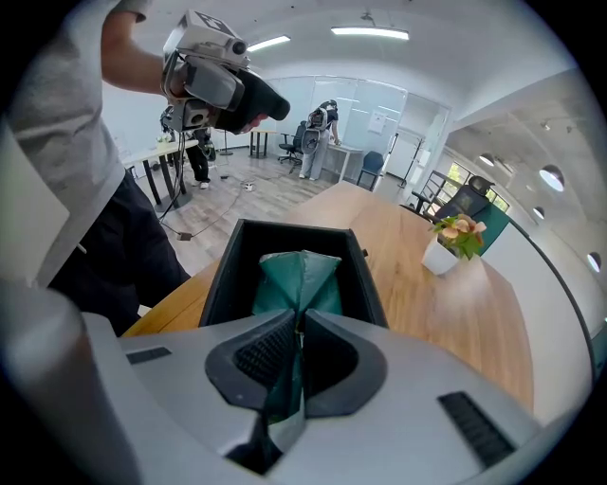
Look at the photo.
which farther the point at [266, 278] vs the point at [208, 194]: point at [208, 194]
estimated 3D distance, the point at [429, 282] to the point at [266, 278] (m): 0.33
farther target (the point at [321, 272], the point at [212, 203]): point at [212, 203]
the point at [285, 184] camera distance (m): 2.48
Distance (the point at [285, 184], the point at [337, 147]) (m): 1.35
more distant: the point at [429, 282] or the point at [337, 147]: point at [337, 147]
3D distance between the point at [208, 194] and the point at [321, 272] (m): 2.34
